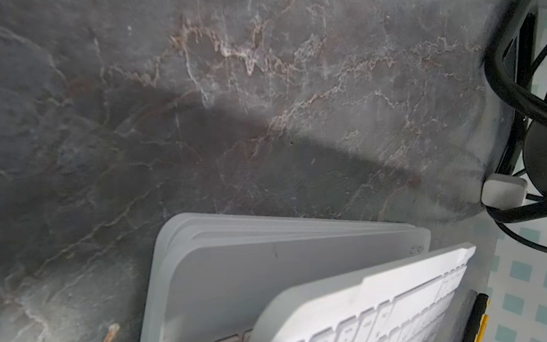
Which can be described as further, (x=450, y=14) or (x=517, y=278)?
(x=517, y=278)

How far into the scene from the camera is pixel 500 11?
415 mm

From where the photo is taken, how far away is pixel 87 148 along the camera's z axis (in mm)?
98

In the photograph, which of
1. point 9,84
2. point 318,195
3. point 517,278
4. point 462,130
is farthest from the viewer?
point 517,278

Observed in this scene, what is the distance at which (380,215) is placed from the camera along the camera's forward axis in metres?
0.261

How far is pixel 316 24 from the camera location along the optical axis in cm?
17.2

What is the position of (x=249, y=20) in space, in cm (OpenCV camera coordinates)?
(-1.0, -5.4, 13.9)

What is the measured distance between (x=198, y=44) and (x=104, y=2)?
0.033 m

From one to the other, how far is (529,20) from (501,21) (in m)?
0.086

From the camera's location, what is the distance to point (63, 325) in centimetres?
9.8

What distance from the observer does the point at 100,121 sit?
0.329ft

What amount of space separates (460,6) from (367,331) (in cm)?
28.3

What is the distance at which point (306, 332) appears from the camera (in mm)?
101

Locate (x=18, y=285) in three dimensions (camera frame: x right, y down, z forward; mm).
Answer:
(-69, 29, 88)

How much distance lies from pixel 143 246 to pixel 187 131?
41 millimetres

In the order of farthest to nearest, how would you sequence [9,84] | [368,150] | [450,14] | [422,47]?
[450,14] > [422,47] > [368,150] > [9,84]

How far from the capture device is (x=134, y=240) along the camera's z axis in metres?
0.113

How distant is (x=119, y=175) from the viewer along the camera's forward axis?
0.107m

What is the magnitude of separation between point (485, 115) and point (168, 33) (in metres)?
0.433

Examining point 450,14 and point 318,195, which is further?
point 450,14

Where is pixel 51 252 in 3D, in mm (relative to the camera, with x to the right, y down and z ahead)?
(-63, 22, 94)

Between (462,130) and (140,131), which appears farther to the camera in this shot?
(462,130)

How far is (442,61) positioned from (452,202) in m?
0.160
